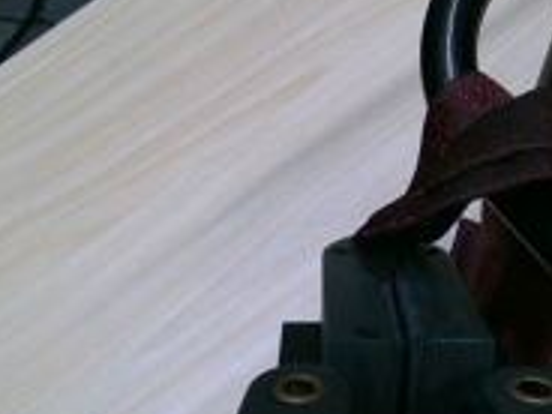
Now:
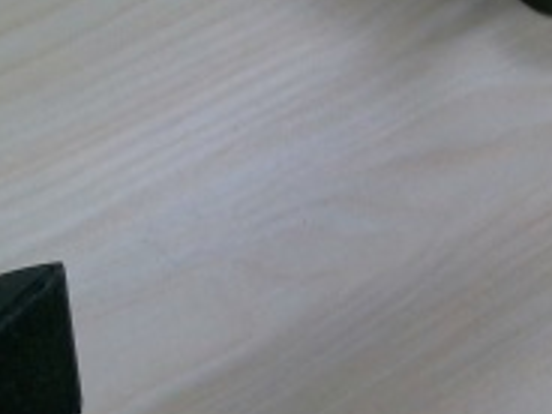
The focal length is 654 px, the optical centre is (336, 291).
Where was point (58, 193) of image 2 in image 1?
out of view
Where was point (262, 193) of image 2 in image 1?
out of view
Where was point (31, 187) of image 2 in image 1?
out of view
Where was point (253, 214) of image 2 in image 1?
out of view
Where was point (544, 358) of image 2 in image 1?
out of view
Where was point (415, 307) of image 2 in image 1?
out of view
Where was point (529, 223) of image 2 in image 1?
out of view
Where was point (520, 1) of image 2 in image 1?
out of view
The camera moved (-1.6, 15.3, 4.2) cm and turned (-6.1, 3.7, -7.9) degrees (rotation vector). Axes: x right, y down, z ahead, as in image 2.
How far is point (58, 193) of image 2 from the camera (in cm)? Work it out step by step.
Same point in image 1: out of view, so can't triangulate
Depth ≈ 21.7 cm
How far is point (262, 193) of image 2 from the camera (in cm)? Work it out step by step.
Same point in image 1: out of view, so can't triangulate
Depth ≈ 21.3 cm
